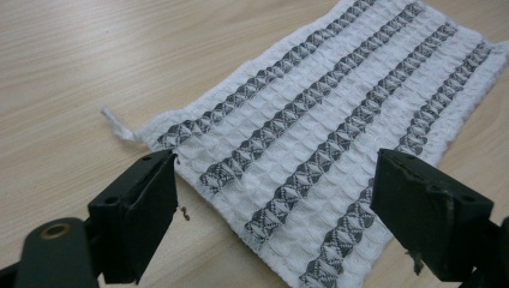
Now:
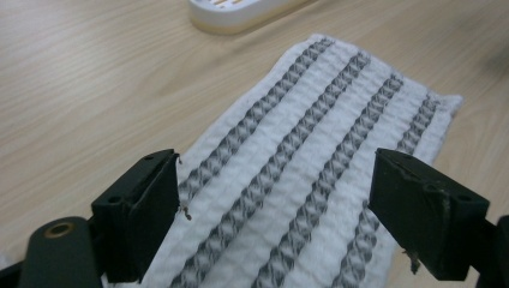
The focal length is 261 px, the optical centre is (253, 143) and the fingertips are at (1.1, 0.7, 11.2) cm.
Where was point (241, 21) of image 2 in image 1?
out of view
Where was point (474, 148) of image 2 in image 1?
out of view
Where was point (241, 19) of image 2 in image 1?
out of view
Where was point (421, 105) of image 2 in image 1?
[476, 47]
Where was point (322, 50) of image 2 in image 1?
out of view
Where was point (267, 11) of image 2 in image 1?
out of view
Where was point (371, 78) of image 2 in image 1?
[425, 24]
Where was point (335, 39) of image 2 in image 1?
out of view
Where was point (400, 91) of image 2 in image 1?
[454, 36]
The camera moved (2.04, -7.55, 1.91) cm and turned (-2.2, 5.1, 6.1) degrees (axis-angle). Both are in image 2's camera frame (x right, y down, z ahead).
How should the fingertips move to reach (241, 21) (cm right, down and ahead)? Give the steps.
In image 1: out of view, so can't triangulate
Depth ≈ 24.1 cm
Right of the camera = (x - centre x) * depth / focal length = (241 - 253) * 24.1 / 261 = -1.1 cm
Down from the camera = (y - centre y) * depth / focal length = (21 - 143) * 24.1 / 261 = -11.3 cm
From the fingertips = (right, down, depth) - fingertips = (-1.1, -11.3, 24.1) - (1.1, 0.7, 11.2) = (-2.2, -12.0, 12.9) cm
Between the fingers? no
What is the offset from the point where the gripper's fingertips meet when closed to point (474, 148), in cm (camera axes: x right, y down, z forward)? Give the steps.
In image 1: out of view, so can't triangulate
Depth ≈ 19.7 cm
Right of the camera ≈ 16.9 cm
Down from the camera ≈ 0.4 cm
From the fingertips = (right, down, depth) - fingertips = (16.9, 0.4, 19.7) - (1.1, 0.7, 11.2) = (15.8, -0.3, 8.5) cm
Between the fingers? no
